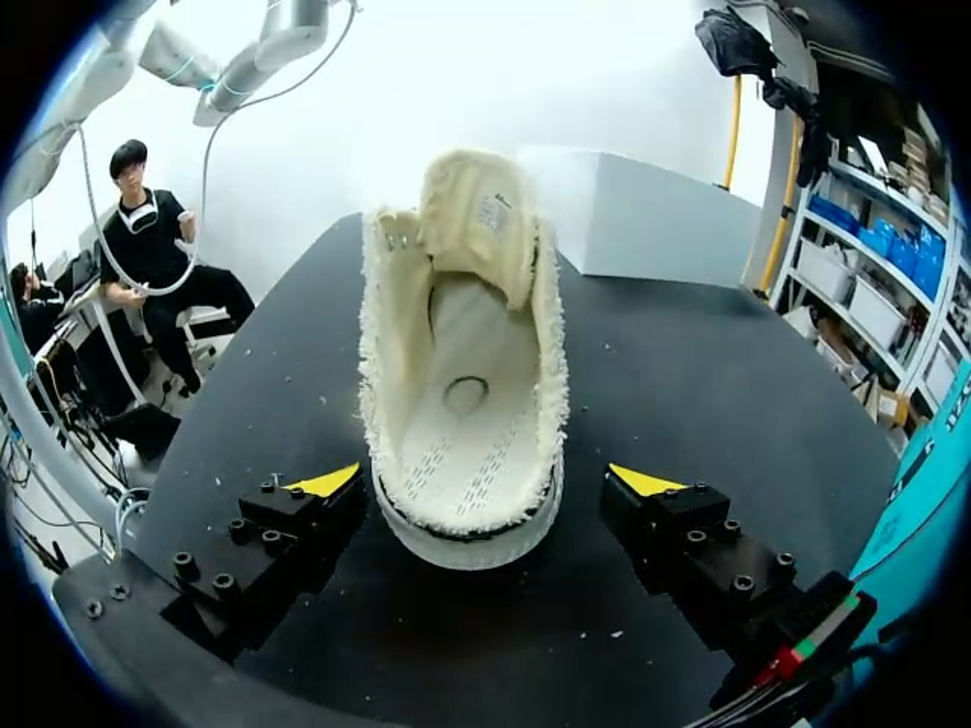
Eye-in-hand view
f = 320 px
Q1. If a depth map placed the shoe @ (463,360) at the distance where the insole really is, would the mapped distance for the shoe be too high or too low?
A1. too low

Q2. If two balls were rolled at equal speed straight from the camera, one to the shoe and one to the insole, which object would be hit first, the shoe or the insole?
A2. the insole

